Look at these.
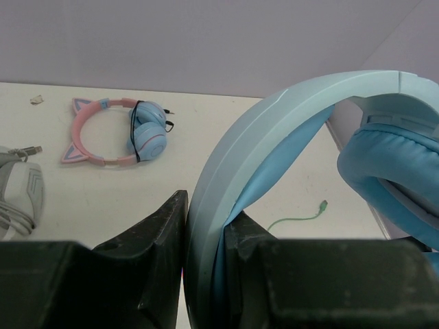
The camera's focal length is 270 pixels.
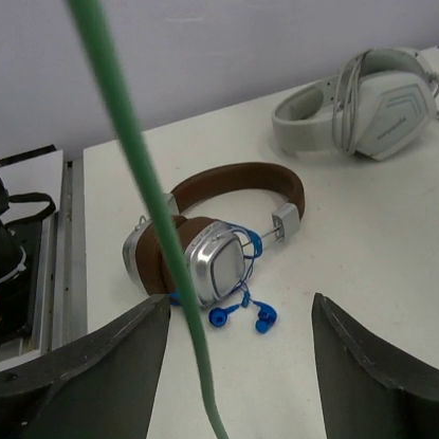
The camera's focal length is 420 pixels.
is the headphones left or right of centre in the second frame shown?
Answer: Right
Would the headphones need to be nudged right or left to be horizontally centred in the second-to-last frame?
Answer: Right
